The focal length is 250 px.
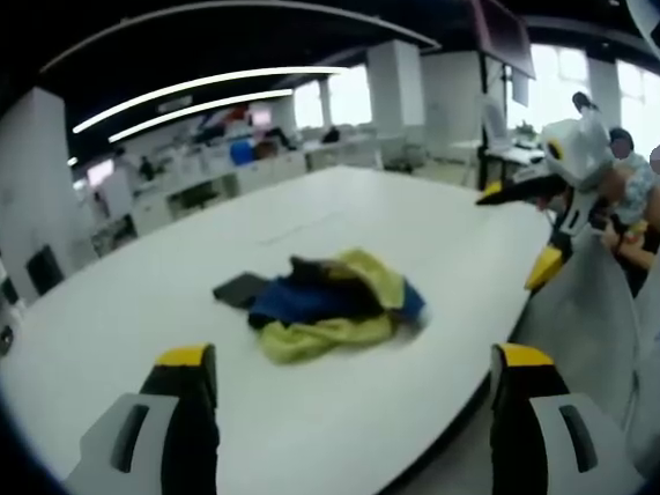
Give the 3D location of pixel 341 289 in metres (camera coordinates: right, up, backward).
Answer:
(0.016, -0.061, -0.355)

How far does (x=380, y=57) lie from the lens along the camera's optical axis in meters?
3.521

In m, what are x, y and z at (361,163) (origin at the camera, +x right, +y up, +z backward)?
(0.334, 0.924, -2.592)

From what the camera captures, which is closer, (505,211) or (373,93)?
(505,211)

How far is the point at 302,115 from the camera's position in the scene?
18.618ft

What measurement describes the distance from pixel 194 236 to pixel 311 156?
2.243 meters

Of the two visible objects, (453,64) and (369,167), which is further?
(453,64)

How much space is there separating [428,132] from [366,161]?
3.024m

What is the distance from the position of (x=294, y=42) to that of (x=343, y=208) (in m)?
4.551

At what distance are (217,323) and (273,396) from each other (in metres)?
0.188

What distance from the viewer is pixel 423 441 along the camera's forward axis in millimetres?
182

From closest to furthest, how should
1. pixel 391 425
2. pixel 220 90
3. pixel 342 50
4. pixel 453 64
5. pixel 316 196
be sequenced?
1. pixel 391 425
2. pixel 316 196
3. pixel 453 64
4. pixel 342 50
5. pixel 220 90

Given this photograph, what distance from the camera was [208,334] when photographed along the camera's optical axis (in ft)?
1.204

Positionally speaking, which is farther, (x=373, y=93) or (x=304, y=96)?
(x=304, y=96)

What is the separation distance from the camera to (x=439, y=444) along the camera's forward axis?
17.5cm

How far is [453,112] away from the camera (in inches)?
154.93

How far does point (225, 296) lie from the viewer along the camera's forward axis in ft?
1.461

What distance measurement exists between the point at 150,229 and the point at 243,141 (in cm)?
130.7

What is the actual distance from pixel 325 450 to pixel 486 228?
60.2 centimetres

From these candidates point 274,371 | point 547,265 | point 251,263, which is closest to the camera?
point 547,265

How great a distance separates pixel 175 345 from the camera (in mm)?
346

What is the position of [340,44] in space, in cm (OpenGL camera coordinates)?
(10.0, 409.7, -373.2)

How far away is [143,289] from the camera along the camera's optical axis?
512 mm
